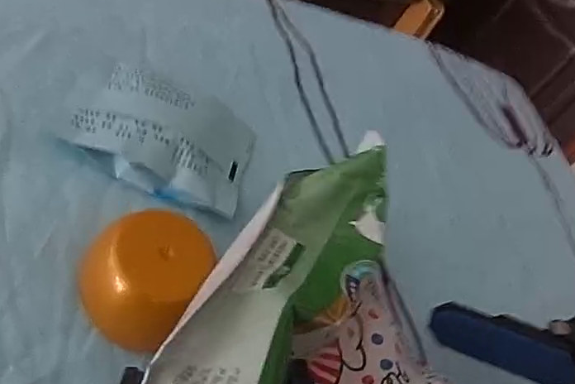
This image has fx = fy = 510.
**Question:** If the light blue wrapper were slid to the orange cap near x=147, y=277, which way would it move in the image, down or up?
**Answer:** Down.

**Question:** camera fixed. does the orange cap near x=147, y=277 move left or right to get centred horizontally?
**Answer:** Right.

